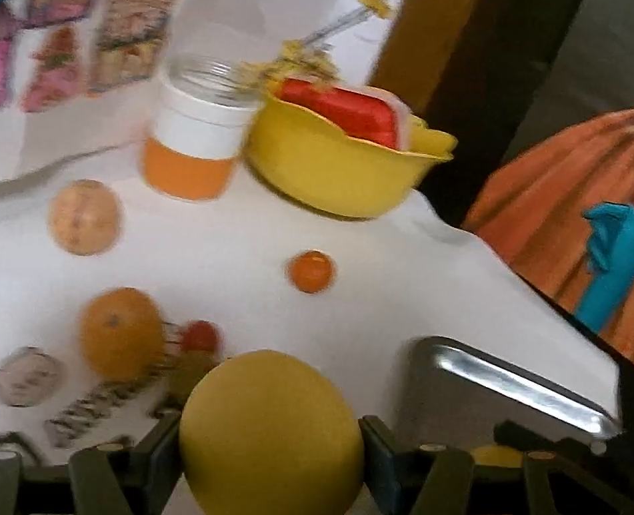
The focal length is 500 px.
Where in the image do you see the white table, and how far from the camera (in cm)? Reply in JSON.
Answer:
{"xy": [400, 269], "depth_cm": 44.4}

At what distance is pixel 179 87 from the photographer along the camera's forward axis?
345 millimetres

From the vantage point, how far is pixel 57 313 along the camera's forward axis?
249 mm

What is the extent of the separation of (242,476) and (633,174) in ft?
2.47

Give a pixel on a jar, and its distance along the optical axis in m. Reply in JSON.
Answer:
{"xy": [194, 139], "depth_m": 0.362}

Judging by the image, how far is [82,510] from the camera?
0.224 ft

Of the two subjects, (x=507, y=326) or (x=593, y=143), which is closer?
(x=507, y=326)

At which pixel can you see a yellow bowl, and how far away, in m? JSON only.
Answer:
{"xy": [334, 162], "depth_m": 0.410}

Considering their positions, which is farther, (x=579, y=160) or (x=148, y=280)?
(x=579, y=160)

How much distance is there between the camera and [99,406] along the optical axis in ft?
0.71

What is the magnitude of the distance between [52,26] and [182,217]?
180 millimetres

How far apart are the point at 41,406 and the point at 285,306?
178mm

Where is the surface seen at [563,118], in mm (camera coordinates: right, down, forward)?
(374, -216, 665)

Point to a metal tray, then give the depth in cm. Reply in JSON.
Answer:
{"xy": [508, 390], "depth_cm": 34.9}

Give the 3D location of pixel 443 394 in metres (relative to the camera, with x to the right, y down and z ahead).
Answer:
(0.088, 0.092, 0.322)

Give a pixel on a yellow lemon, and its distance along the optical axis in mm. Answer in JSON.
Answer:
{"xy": [270, 447], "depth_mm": 112}

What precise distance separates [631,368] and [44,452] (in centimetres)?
87.4

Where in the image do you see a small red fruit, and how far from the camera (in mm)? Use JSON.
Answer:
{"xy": [200, 337], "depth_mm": 255}

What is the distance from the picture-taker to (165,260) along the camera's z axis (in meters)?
0.33

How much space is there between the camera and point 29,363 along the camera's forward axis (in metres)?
0.21

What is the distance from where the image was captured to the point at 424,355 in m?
0.34

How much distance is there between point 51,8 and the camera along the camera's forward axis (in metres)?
0.23

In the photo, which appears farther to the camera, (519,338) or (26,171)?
(519,338)
